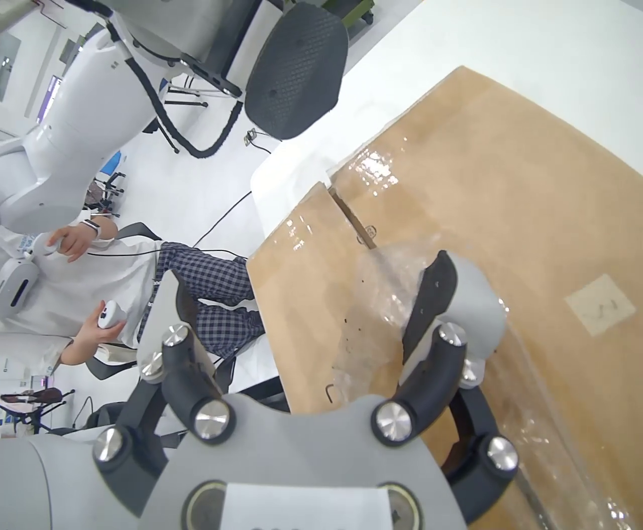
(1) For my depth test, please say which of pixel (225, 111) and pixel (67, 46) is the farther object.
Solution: pixel (67, 46)
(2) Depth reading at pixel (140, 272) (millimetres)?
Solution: 742 millimeters
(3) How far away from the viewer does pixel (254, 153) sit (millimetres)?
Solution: 1638 millimeters
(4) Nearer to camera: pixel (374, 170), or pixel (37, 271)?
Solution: pixel (374, 170)
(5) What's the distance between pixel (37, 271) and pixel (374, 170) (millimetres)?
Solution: 907 millimeters
